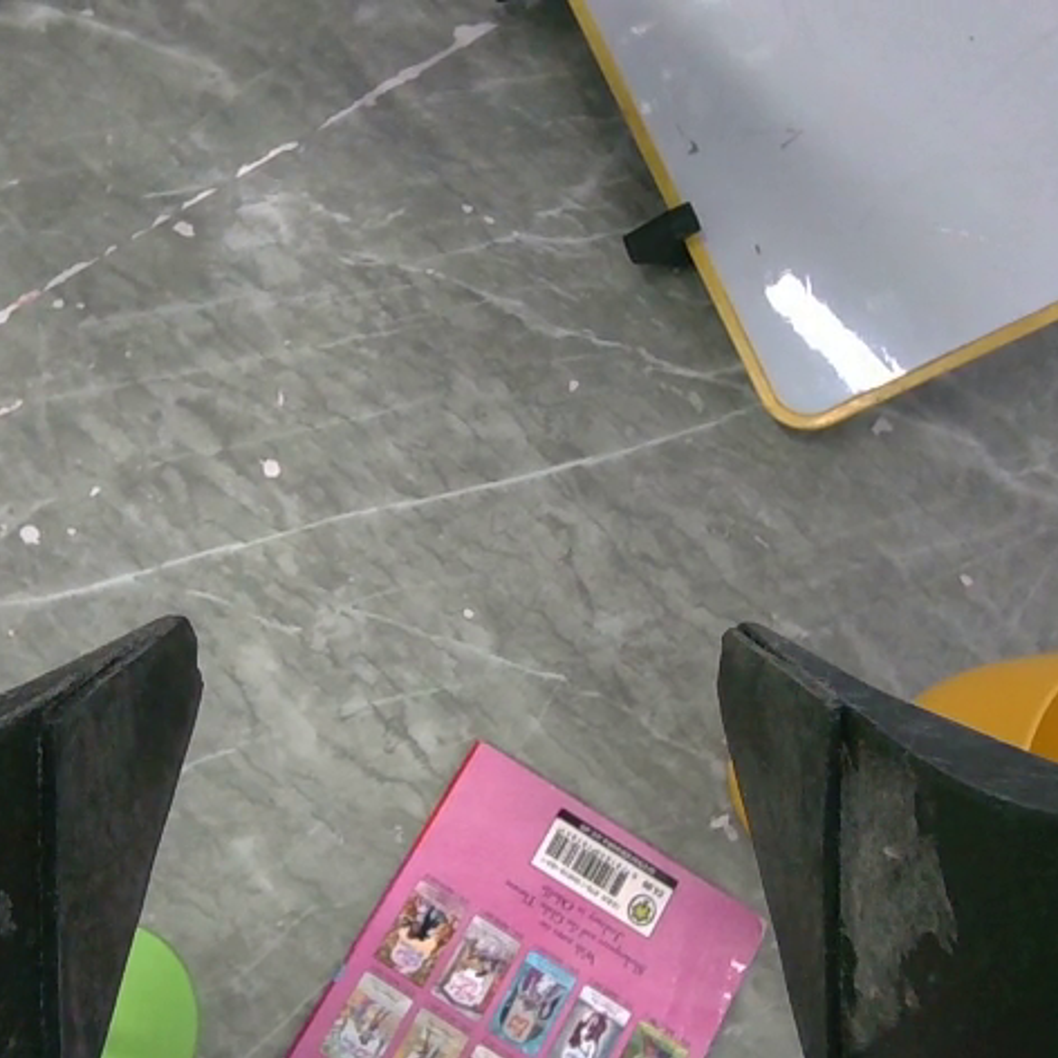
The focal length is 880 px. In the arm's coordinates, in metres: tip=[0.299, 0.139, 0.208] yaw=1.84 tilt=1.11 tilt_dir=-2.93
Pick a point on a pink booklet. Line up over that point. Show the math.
Pink booklet: pixel (532, 942)
Where the gripper would land: (424, 688)
Offset right in the picture ≈ 0.041 m
Offset up in the picture ≈ -0.092 m
Picture right, in the arm's axes = (cos(yaw), sin(yaw)) = (cos(1.84), sin(1.84)) = (-0.266, 0.964)
Picture up, in the arm's axes = (-sin(yaw), cos(yaw)) = (-0.964, -0.266)
Move = offset right × picture right + offset up × picture up = 0.041 × (-0.266, 0.964) + (-0.092) × (-0.964, -0.266) = (0.078, 0.064) m
Target = tip + move = (0.299, 0.139) + (0.078, 0.064) = (0.377, 0.203) m
Distance to move = √(0.078² + 0.064²) = 0.101 m
Already lined up (within 0.02 m)? 0.101 ≥ 0.02, so no
